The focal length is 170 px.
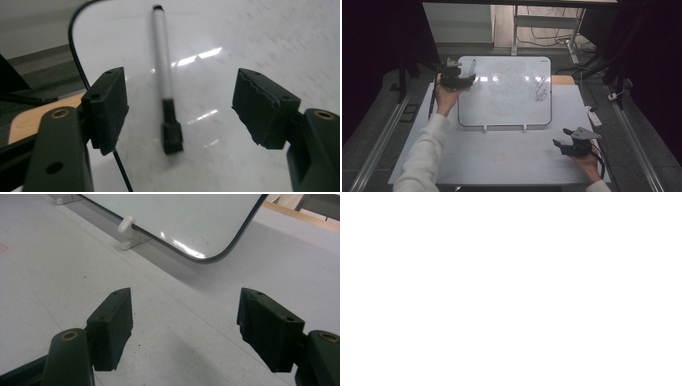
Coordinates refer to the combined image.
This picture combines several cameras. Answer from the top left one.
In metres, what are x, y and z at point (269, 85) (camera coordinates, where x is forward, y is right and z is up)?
(0.087, 0.050, 0.006)

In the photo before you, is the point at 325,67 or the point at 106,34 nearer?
the point at 106,34

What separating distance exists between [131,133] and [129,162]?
0.023 meters

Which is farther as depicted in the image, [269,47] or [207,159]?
[269,47]

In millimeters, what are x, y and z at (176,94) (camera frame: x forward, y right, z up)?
(152, 6, 2)

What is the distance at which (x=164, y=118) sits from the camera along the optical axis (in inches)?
5.85

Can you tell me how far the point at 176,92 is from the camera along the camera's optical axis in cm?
15.2

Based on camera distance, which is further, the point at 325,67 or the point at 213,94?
the point at 325,67

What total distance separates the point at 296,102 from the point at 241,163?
11.6cm

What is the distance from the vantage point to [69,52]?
1298mm

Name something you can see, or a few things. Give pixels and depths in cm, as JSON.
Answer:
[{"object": "grey-barrelled black-capped marker pen", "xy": [165, 80], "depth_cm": 14.9}]

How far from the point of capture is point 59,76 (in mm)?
1223

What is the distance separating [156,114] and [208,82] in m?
0.057

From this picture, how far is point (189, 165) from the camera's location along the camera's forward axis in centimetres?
15.5

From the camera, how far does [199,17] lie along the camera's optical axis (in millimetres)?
159

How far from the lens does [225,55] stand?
0.544ft

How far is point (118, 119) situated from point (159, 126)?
5.9 cm

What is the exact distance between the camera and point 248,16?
0.571 ft
